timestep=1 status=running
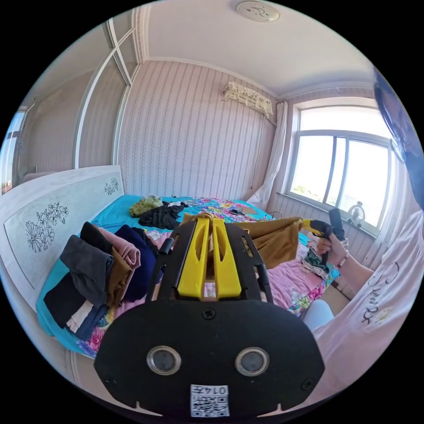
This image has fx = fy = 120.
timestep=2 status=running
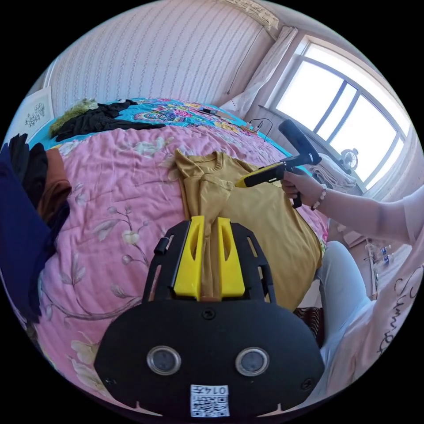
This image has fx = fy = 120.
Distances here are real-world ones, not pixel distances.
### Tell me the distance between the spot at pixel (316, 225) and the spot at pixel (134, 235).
0.71 m

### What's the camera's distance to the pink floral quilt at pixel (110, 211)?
0.21 m

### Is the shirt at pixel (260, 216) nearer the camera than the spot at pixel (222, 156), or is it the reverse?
The shirt at pixel (260, 216)

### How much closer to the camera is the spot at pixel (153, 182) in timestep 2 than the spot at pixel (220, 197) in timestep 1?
2.28 m

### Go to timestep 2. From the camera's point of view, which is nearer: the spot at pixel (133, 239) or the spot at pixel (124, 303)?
The spot at pixel (124, 303)

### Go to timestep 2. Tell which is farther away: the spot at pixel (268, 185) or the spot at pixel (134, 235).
The spot at pixel (268, 185)

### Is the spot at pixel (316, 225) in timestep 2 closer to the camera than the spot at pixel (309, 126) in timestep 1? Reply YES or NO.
YES

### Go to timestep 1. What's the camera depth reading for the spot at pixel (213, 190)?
2.47 m

